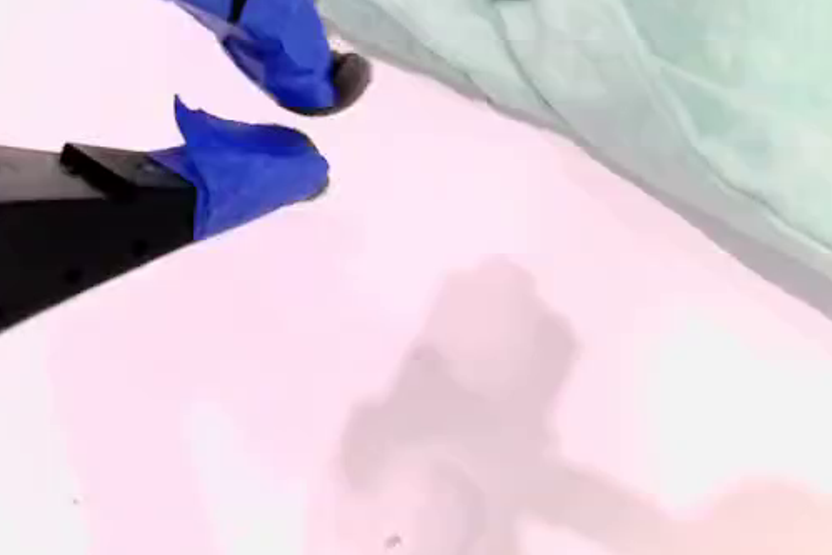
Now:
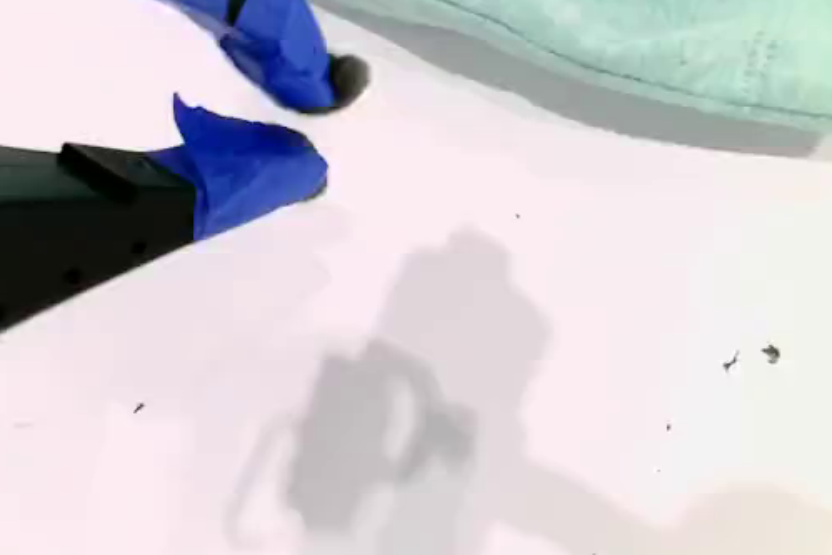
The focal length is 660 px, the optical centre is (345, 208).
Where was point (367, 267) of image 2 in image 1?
[721, 367]
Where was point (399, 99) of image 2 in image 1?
[773, 151]
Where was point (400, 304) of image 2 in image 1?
[775, 417]
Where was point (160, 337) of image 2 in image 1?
[412, 428]
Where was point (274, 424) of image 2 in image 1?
[583, 547]
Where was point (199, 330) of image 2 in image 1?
[467, 425]
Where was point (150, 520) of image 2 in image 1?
out of view
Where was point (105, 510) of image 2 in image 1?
out of view
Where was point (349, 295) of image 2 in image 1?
[692, 400]
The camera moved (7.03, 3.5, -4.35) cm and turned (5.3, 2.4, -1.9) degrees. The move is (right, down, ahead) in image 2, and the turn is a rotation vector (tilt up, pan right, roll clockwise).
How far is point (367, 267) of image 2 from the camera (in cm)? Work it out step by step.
In image 1: (721, 367)
Lens distortion: small
Corrected for the turn = (721, 367) rotated by (-5.3, -2.4, 1.9) degrees = (688, 441)
Parallax in x = 688 - 367 = 321 px
Pixels from centre = 688 - 345 = 343 px
Depth = (focal length * move right - pixels from centre * move ahead) / parallax = (660 * 7.03 - 343 * (-4.35)) / 321 = (4639.8 - (-1492.05)) / 321 = 6131.85 / 321 = 19.1 cm
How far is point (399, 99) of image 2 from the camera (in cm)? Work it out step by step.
In image 1: (773, 151)
Lens distortion: small
Corrected for the turn = (773, 151) rotated by (-5.3, -2.4, 1.9) degrees = (734, 226)
Parallax in x = 734 - 399 = 335 px
Pixels from centre = 734 - 345 = 389 px
Depth = (focal length * move right - pixels from centre * move ahead) / parallax = (660 * 7.03 - 389 * (-4.35)) / 335 = (4639.8 - (-1692.15)) / 335 = 6331.95 / 335 = 18.9 cm
